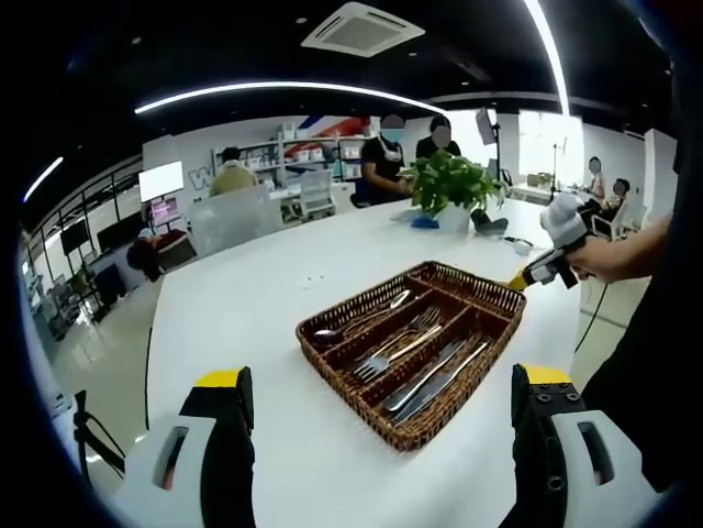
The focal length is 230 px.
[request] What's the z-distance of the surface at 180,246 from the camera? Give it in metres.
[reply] 1.351 metres
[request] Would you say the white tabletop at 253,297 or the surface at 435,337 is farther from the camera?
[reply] the white tabletop at 253,297
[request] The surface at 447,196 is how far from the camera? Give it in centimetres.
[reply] 79.2 centimetres
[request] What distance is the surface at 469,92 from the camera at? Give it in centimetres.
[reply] 358.3 centimetres
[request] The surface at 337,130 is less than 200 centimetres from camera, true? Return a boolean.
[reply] false
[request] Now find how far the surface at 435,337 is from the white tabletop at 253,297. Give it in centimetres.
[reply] 44.4 centimetres
